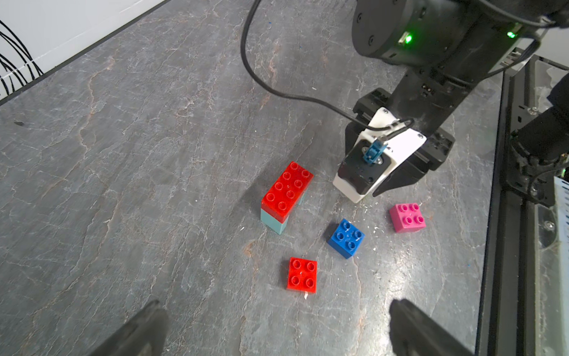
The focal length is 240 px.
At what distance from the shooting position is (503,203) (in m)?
0.37

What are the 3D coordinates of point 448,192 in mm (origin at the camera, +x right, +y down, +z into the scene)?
(247, 20, 367)

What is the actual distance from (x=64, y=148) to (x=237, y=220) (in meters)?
0.27

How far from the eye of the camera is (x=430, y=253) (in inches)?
12.61

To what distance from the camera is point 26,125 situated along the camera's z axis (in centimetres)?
33.6

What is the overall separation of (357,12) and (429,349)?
20.6 cm

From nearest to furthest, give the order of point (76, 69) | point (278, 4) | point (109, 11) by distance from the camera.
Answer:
point (76, 69)
point (109, 11)
point (278, 4)

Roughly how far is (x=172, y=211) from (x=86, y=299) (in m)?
0.12

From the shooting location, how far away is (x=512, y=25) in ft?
0.56

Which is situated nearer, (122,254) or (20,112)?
(122,254)

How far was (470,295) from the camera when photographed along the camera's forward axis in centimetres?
30.1

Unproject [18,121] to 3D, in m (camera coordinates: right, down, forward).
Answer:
(-0.392, -0.078, 0.337)

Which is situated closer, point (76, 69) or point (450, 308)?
point (450, 308)

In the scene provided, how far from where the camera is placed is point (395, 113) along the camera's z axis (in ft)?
0.80

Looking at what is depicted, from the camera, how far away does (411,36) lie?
0.530ft

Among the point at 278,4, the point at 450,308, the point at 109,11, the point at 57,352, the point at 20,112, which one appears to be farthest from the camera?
the point at 278,4

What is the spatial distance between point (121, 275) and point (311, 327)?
0.22 meters

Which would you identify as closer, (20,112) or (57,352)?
(57,352)

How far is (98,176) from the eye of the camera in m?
0.31

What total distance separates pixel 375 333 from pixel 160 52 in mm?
534

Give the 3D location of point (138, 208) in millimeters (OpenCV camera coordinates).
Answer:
(-188, 37, 301)

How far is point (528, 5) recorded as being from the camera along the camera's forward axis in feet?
0.52

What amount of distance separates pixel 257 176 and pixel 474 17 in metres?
0.27
